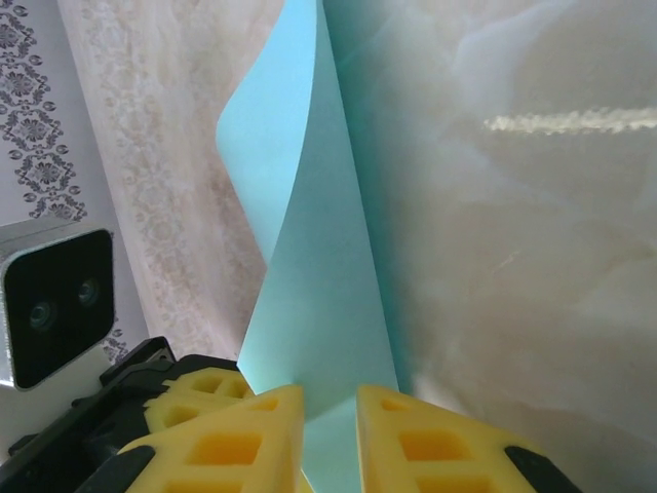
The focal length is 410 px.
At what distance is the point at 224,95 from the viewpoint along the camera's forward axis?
151 millimetres

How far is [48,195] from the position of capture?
0.57 m

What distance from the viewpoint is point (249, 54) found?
0.13m

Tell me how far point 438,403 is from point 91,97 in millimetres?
521

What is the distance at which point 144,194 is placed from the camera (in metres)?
0.35

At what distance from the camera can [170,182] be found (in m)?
0.26

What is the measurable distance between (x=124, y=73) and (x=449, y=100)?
0.957 ft

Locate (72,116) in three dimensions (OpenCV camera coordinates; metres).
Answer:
(-0.360, -0.188, 0.560)

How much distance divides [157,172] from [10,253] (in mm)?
192

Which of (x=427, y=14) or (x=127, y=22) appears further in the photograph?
(x=127, y=22)

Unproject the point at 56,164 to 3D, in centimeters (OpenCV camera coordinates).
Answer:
(-38.4, -12.1, 56.4)

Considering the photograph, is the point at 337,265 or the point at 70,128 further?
the point at 70,128

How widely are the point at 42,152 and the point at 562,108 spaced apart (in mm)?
669

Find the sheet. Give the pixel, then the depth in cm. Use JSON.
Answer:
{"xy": [309, 309], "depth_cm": 9.3}

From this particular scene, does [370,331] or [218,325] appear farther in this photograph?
[218,325]

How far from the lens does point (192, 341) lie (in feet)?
1.11

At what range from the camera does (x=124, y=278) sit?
24.53 inches

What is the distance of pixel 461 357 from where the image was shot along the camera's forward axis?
0.09 m
